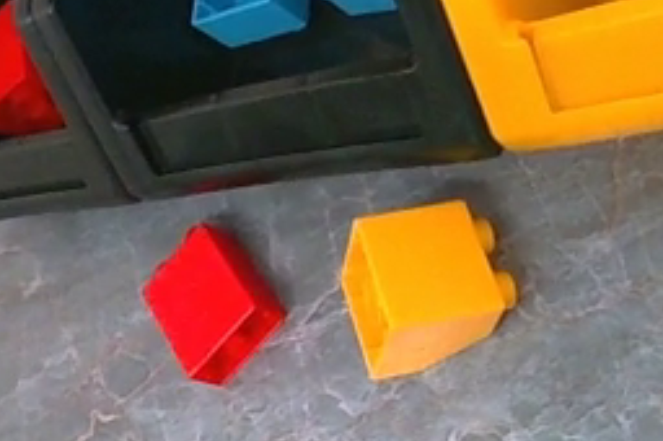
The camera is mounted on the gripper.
Is the red lego @ [216, 299] narrow enough to fit between the fingers when they open to 1 centimetre? Return a boolean.
Answer: false
I'm trying to figure out the layout here. Is the red lego @ [216, 299] on the left or the right of the orange lego @ [426, 286] in the photo?
Answer: left
